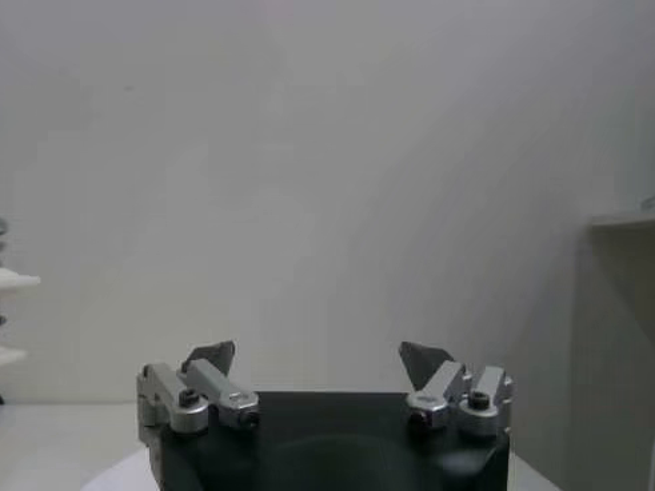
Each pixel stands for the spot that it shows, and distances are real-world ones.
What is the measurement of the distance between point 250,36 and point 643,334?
787 millimetres

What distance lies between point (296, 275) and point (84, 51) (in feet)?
1.498

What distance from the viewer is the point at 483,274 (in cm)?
70.2

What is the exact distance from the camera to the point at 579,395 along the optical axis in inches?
28.63

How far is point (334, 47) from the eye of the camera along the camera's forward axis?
0.666 m

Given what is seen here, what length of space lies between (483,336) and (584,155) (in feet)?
1.099

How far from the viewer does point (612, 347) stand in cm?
73.5

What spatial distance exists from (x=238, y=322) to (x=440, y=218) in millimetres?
349

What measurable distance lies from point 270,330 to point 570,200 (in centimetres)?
51.9

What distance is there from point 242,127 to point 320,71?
147mm

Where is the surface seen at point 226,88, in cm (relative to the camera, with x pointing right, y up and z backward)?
(-15.2, 23.4, -64.5)

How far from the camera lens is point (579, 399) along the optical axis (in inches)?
28.63

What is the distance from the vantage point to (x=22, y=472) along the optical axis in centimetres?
40.5

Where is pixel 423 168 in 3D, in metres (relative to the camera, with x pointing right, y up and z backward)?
(0.147, 0.118, -0.686)

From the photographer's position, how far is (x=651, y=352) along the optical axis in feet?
2.449

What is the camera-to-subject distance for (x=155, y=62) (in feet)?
2.073

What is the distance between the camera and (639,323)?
29.21 inches

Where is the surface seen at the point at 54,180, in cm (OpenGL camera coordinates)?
(-40.1, 9.5, -61.1)
